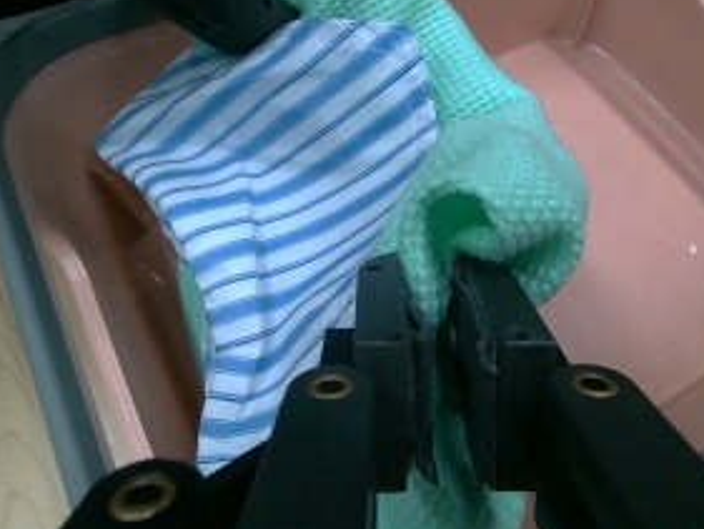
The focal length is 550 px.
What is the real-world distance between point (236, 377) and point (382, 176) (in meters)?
0.059

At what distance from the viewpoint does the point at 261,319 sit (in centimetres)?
12.9

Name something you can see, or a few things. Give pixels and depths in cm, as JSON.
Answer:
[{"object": "striped cloth", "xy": [281, 186], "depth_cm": 14.7}]

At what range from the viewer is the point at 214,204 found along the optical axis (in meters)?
0.142

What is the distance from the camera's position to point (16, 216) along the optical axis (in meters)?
0.141

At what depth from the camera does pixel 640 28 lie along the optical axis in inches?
9.64

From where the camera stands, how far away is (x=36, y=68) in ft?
0.550

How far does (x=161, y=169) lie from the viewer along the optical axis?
144 millimetres

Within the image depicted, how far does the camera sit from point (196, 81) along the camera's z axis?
0.479ft

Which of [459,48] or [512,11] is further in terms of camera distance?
[512,11]

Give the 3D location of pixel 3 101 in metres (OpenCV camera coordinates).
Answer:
(-0.099, -0.046, 0.160)

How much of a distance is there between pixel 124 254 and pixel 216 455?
0.129 meters

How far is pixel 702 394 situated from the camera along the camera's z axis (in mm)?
188

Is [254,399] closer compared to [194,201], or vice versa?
[254,399]

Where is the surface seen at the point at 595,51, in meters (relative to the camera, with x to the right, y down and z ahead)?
(0.125, -0.110, 0.271)

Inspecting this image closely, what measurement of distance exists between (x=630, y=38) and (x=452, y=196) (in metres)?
0.218

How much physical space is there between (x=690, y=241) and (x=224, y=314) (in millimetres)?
197

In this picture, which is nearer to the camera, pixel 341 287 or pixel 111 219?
pixel 341 287
